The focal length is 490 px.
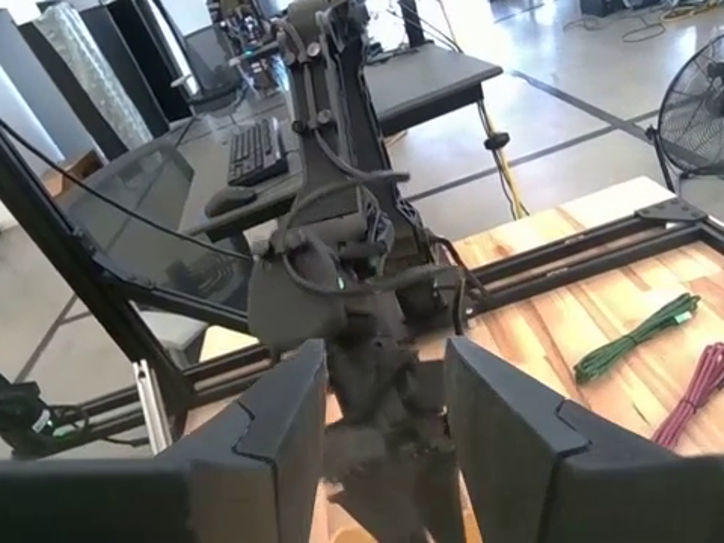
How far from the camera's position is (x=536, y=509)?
68mm

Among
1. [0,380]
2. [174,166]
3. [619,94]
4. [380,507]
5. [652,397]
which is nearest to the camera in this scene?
[380,507]

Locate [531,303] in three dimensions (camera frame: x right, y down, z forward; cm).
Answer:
(21.8, 4.2, 63.9)

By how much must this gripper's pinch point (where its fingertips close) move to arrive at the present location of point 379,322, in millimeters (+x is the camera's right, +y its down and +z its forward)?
(5, 14, 212)

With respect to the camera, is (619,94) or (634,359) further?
(619,94)

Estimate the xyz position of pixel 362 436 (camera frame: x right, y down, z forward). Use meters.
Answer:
(0.000, 0.096, 0.282)

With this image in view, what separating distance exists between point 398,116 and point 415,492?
86.0 cm

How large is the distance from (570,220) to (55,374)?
2.541 m

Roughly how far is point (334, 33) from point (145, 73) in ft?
16.918

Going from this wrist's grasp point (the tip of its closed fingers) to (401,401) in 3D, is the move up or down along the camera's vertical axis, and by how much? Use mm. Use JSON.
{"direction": "down", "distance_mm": 63}

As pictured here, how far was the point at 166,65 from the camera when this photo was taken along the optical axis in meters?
4.754

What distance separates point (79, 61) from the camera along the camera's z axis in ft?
13.584

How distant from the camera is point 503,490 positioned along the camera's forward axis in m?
0.078

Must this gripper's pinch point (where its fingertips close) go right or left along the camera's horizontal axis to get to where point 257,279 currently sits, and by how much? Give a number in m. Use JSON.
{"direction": "left", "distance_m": 0.071}

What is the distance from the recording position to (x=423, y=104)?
1.024 m

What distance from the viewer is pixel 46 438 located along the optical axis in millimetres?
685

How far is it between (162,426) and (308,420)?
2.014 ft

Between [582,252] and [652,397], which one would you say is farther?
[582,252]

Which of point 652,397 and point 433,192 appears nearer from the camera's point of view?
point 652,397

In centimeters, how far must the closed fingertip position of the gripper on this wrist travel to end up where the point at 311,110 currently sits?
32.8

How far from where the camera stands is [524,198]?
2.468m

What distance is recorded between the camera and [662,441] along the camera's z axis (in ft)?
1.422

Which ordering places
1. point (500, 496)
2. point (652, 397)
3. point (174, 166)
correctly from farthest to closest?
point (174, 166) > point (652, 397) > point (500, 496)

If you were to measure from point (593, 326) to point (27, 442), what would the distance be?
77.4 centimetres

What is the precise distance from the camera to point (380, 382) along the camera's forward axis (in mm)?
304

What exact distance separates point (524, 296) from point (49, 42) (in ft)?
15.720

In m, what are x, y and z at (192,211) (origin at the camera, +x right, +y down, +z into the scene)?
(-0.395, -0.138, 1.123)
